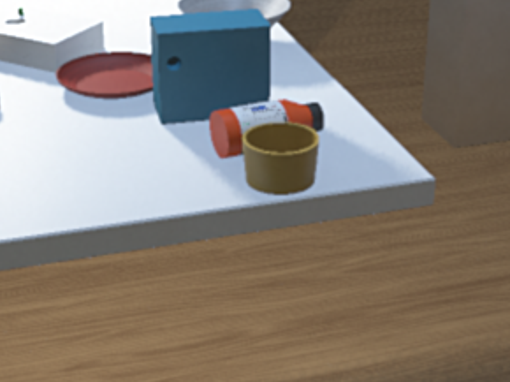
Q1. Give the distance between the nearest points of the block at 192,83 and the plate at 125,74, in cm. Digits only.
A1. 0.6

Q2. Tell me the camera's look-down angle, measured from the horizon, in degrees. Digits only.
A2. 28

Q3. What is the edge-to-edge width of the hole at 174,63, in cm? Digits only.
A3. 1.5

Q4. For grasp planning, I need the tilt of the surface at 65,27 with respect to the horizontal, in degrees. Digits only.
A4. 1

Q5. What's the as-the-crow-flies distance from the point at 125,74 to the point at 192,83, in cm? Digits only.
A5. 16.1

